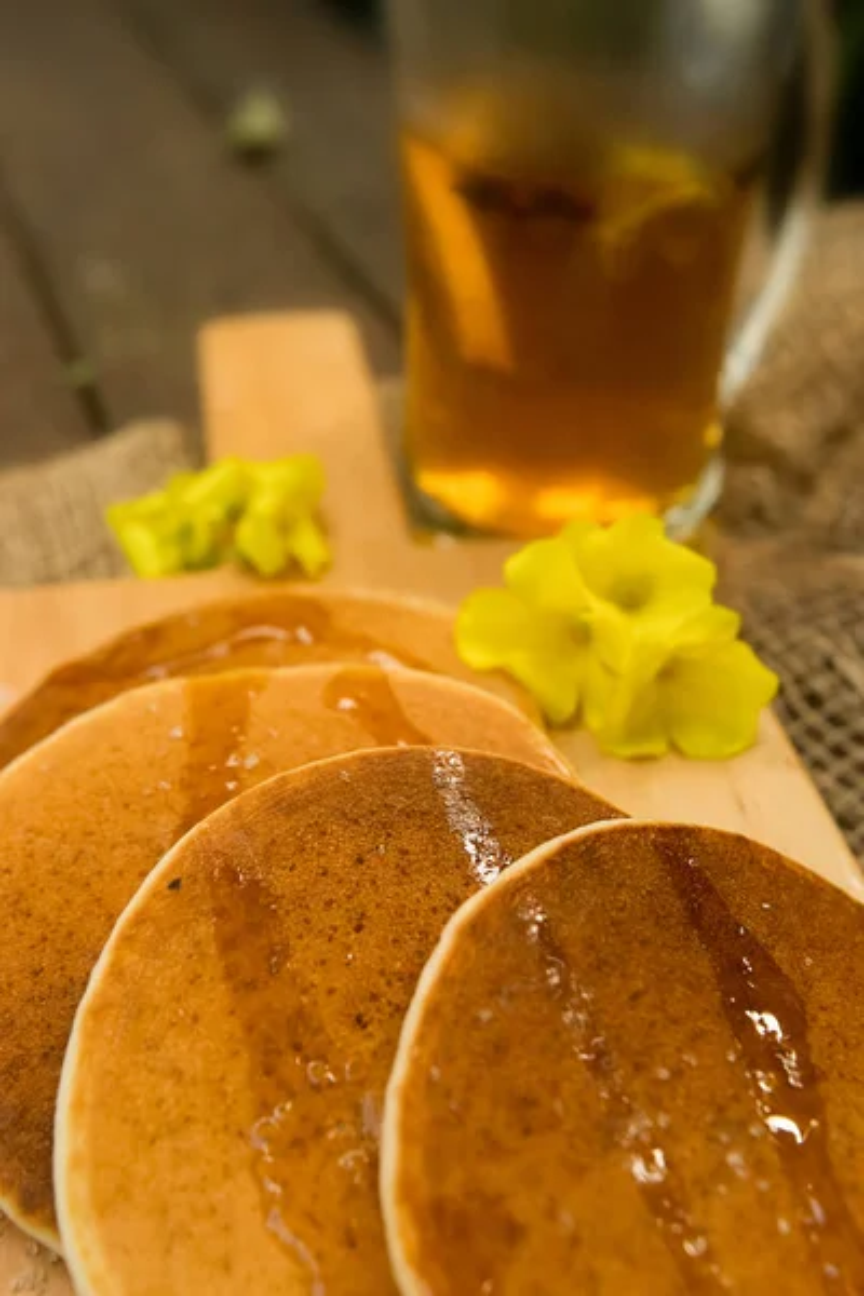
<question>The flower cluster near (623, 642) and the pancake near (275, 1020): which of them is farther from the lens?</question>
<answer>flower cluster</answer>
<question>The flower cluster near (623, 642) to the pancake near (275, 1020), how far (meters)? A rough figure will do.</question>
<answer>0.10</answer>
